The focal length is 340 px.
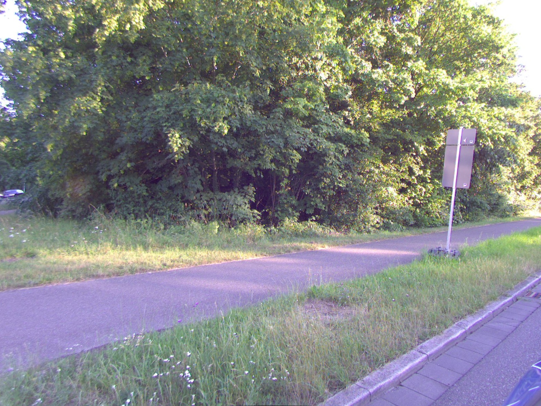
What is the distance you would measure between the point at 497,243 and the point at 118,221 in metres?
10.2

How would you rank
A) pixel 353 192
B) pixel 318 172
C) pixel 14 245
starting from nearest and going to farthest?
pixel 14 245, pixel 318 172, pixel 353 192

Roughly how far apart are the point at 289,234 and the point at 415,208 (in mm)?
8650

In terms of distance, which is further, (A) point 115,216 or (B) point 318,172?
(B) point 318,172

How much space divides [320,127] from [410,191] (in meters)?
6.57

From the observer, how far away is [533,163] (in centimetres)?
2531

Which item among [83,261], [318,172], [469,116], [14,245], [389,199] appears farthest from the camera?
[469,116]

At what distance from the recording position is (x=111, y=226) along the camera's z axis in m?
8.18

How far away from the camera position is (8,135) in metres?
14.4

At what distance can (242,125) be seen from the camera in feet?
30.1

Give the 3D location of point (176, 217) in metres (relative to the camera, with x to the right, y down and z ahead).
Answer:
(-3.15, 0.46, 11.26)

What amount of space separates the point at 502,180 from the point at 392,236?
16.0m

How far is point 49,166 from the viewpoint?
32.5 feet

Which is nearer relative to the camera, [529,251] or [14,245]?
[14,245]

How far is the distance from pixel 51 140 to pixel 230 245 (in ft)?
17.3

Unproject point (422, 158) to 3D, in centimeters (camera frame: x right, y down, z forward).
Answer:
(684, -191, 1502)

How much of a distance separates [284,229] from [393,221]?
17.5 ft

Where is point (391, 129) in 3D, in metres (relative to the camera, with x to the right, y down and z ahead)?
(4.64, -2.70, 12.81)

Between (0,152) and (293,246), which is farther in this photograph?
(0,152)

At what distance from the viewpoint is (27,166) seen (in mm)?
13113

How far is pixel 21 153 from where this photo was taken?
1434cm

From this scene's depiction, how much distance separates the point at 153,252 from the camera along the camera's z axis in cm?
704

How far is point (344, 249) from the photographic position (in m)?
8.72
